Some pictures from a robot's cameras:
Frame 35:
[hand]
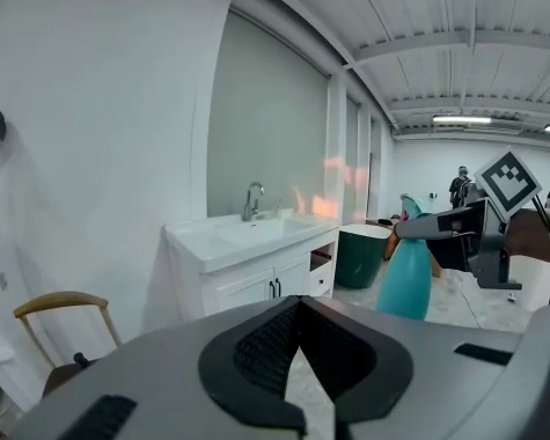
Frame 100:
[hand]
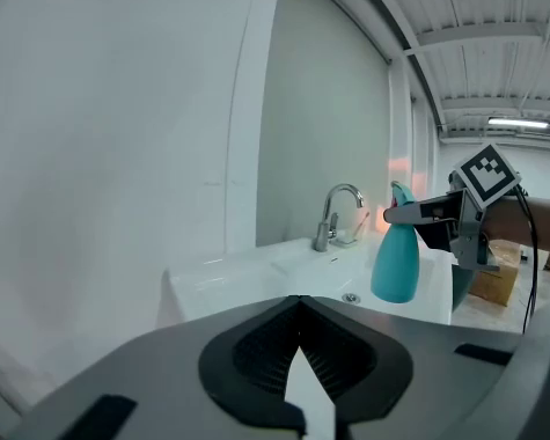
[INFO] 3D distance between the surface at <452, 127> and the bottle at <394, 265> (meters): 5.67
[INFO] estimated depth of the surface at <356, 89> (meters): 1.01
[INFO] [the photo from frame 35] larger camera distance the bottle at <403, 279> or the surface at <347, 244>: surface at <347, 244>
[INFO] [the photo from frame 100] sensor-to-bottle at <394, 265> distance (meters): 0.22
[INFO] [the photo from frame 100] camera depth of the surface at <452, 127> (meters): 2.83
